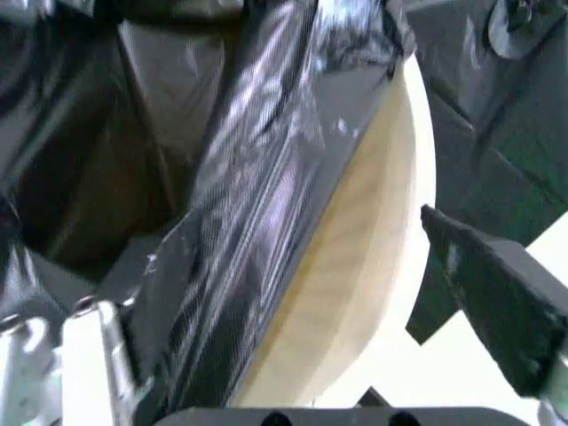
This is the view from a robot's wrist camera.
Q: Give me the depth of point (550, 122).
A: roughly 319 millimetres
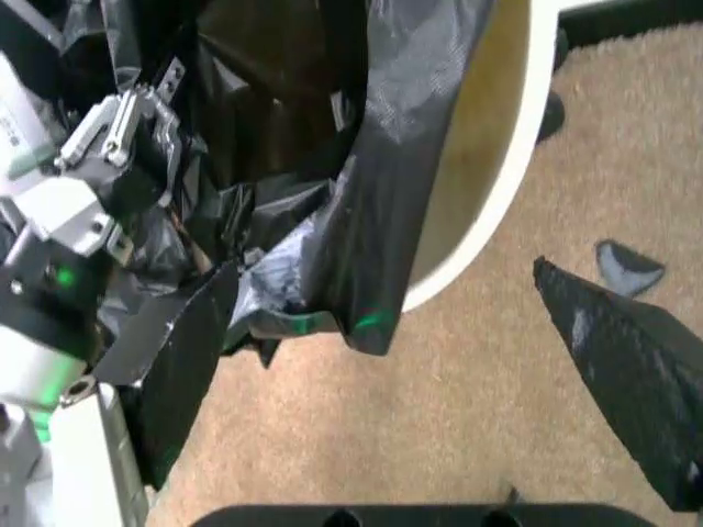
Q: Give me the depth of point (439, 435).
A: roughly 453 millimetres
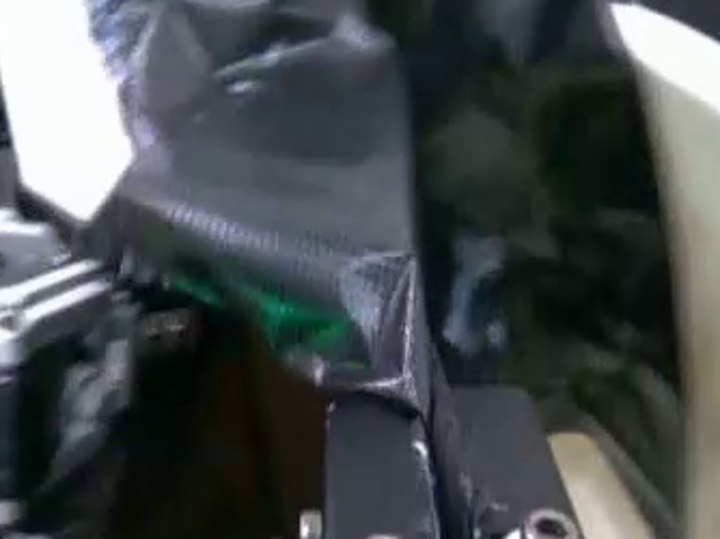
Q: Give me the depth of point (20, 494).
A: roughly 162 millimetres
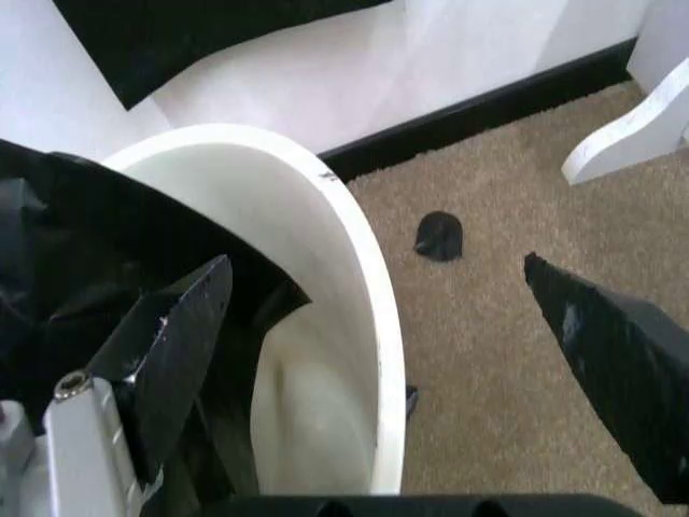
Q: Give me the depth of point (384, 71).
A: roughly 438 millimetres
